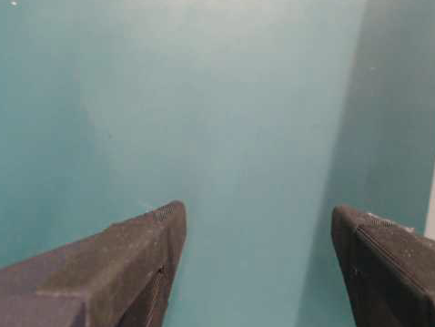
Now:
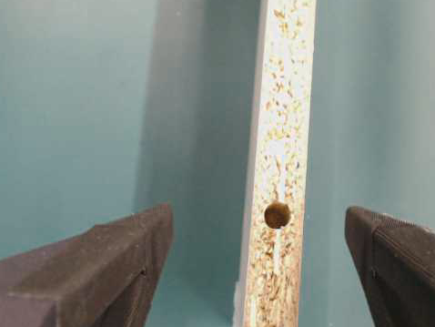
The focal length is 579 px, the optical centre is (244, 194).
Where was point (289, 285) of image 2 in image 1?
out of view
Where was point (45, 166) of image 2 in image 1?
[236, 190]
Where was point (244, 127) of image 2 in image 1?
[425, 183]
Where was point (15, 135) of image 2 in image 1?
[212, 157]
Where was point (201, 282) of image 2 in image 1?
hidden
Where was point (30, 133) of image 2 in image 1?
[226, 157]
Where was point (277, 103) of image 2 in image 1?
out of view
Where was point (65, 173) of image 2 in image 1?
[255, 200]
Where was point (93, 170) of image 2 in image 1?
[280, 201]
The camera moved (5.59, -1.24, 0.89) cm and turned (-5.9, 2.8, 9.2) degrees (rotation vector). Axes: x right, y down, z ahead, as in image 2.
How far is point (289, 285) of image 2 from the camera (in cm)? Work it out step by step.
Same point in image 1: out of view, so can't triangulate
Depth ≈ 15.2 cm
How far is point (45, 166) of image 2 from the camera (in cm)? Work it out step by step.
Same point in image 1: (236, 190)
Lens distortion: small
Corrected for the turn = (236, 190) rotated by (5.9, -2.8, -9.2) degrees = (202, 134)
Shift in x = 202 - 45 = 157 px
Pixels from centre = 202 - 244 = -42 px
Depth = (focal length * move right - pixels from centre * move ahead) / shift = (579 * 5.59 - (-42) * 0.89) / 157 = (3236.61 - (-37.38)) / 157 = 3273.99 / 157 = 20.9 cm
